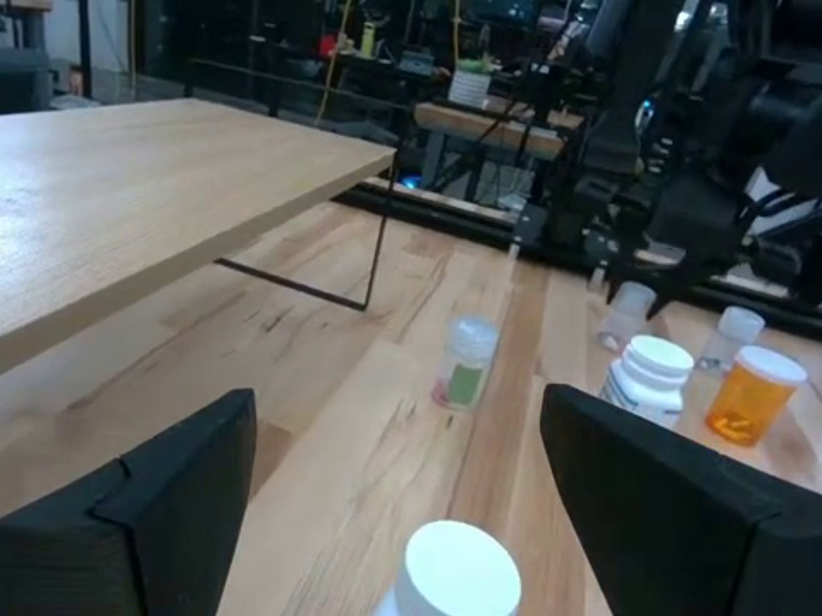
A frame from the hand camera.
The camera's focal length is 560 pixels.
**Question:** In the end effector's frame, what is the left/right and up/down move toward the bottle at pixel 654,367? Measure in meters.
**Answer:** right 0.179 m and down 0.091 m

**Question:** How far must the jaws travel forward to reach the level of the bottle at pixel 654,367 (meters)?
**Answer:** 0.217 m

